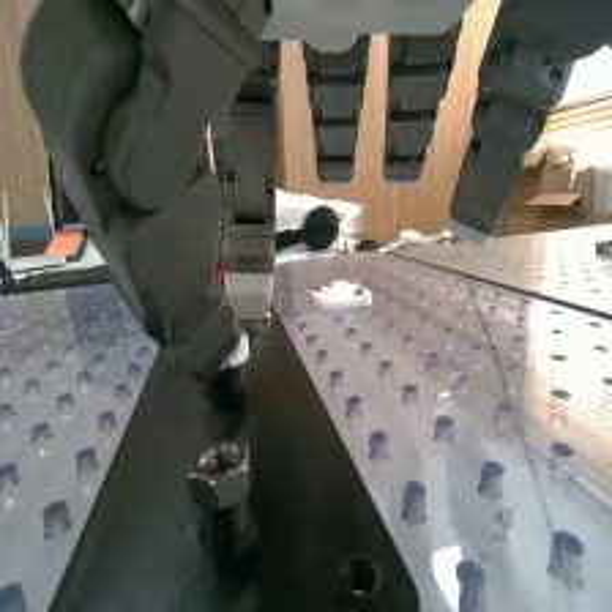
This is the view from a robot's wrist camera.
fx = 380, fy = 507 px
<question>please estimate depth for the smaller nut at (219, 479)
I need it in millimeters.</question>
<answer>78 mm</answer>
